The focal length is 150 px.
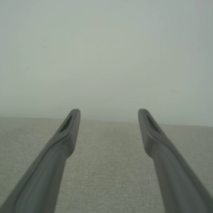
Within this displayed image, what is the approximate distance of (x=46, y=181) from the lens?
0.200 ft

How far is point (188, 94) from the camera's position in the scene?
0.583 meters

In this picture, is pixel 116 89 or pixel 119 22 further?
pixel 116 89

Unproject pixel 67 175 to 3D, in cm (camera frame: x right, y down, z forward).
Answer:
(-7.7, 13.4, 28.2)

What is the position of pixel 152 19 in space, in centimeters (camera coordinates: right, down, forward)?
(16.3, -31.4, 50.7)

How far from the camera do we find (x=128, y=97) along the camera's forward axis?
2.064 ft

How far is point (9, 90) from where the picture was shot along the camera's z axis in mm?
723

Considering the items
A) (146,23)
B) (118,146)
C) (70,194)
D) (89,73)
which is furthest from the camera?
(89,73)

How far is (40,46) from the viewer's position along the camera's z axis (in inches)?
24.10

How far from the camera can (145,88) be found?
1.981ft

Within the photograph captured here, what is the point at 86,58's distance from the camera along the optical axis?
599 millimetres

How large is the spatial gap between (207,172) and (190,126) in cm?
20.8

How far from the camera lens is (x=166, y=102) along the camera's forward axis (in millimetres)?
611

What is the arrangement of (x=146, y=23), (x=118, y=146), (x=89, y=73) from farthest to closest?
(x=89, y=73), (x=146, y=23), (x=118, y=146)

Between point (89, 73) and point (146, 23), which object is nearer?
point (146, 23)

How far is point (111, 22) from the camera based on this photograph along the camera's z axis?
0.533 meters

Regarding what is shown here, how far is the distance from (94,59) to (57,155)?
1.855ft

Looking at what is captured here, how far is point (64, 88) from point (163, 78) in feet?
1.418

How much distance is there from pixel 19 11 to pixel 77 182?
0.683 metres

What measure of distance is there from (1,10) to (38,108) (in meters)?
0.448

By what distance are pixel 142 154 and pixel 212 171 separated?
0.470 ft

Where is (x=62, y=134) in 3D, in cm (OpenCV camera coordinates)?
(-2.6, 1.6, 8.4)

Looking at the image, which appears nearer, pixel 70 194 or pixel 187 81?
pixel 70 194
